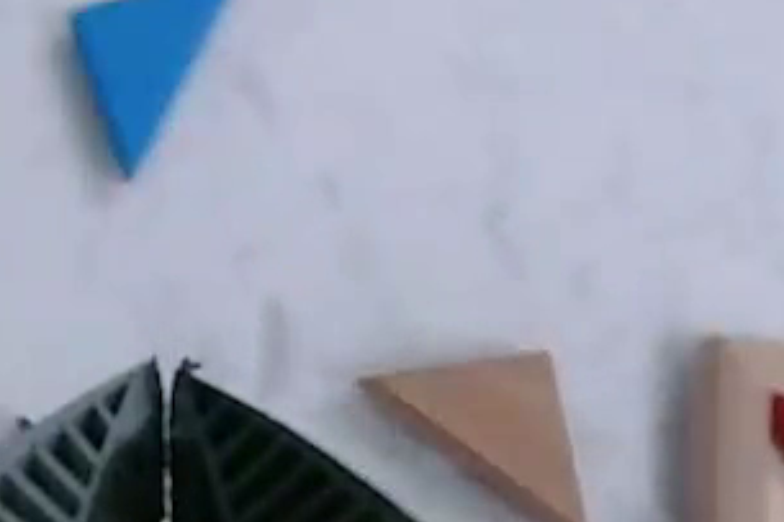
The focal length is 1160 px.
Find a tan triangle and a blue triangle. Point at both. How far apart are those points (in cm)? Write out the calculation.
Tan triangle: at (505, 430), depth ≈ 19.5 cm
Blue triangle: at (142, 57), depth ≈ 20.7 cm
Difference in the image plane ≈ 8.9 cm
Depth difference = 20.7 - 19.5 = 1.2 cm
Distance = √(difference in the image plane² + depth difference²) = √(8.9² + 1.2²) = 9.0 cm
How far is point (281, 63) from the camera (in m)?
0.219
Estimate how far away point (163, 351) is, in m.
0.200
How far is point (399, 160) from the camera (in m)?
0.216
